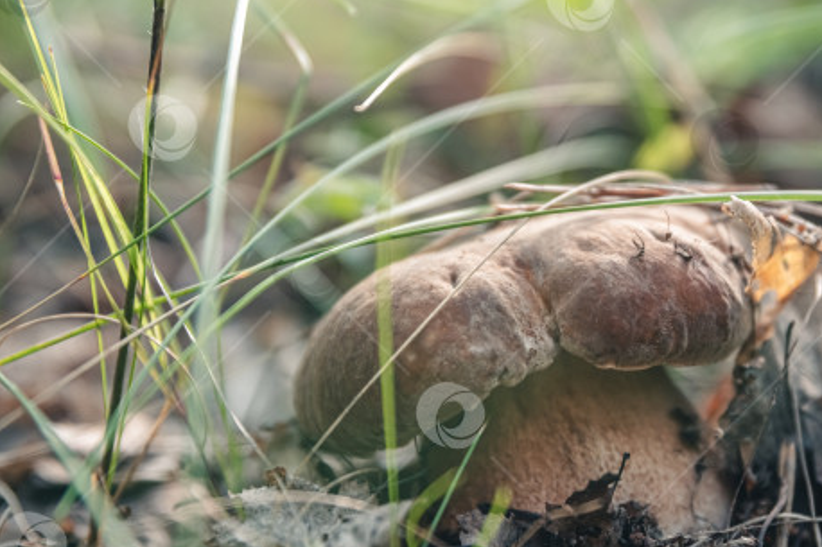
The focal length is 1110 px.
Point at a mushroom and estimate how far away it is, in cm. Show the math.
Location: (546, 359)
Edge pixels: (295, 388), (747, 338)
Size in the image = √((747 − 295)² + (388 − 338)²) = 455 px
Actual size ≈ 7.6 cm
Depth = focal length × actual size / size in the image = 1110 × 7.6 / 455 = 18.5 cm
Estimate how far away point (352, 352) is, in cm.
18.2
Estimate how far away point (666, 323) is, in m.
0.180
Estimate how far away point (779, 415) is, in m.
0.209
